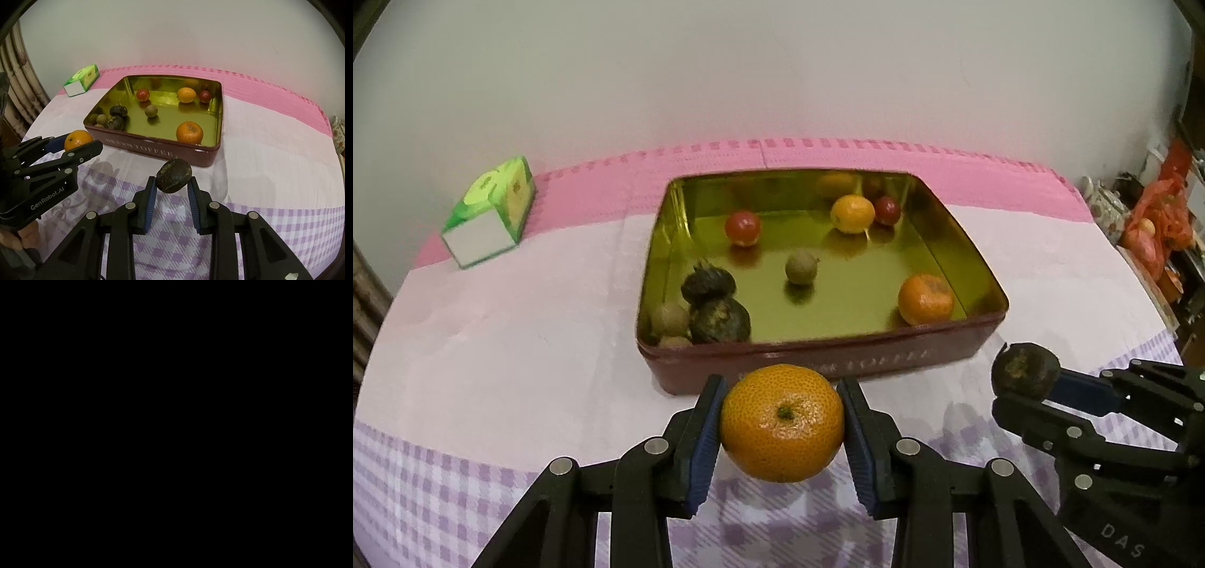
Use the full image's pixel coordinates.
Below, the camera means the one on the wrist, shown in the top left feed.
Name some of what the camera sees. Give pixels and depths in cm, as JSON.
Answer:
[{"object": "dark wrinkled fruit", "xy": [173, 175], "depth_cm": 10.6}, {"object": "green tissue box", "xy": [83, 80], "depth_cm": 34.1}, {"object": "pink cloth", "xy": [259, 82], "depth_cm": 32.9}, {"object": "open toffee tin", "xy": [159, 151], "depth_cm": 18.9}]

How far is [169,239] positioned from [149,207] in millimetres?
98

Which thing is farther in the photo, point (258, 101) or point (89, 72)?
point (89, 72)

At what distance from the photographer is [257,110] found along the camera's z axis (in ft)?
0.852

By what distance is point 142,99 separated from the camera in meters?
0.280

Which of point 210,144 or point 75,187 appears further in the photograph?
point 210,144

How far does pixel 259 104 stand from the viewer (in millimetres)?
274

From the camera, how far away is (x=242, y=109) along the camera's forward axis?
262 mm

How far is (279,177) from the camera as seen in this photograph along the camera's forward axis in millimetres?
169

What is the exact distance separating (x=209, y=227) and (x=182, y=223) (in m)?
0.102

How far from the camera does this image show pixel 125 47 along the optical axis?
0.374 meters

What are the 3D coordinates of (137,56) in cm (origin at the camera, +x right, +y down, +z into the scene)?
(-12.6, -33.4, 39.9)

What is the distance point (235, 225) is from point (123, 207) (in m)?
0.071

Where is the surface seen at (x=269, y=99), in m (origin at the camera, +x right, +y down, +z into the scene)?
(0.276, -0.134, 0.286)

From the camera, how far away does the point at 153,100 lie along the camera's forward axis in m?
0.293

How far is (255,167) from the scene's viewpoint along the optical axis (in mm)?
185

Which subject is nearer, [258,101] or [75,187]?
[75,187]
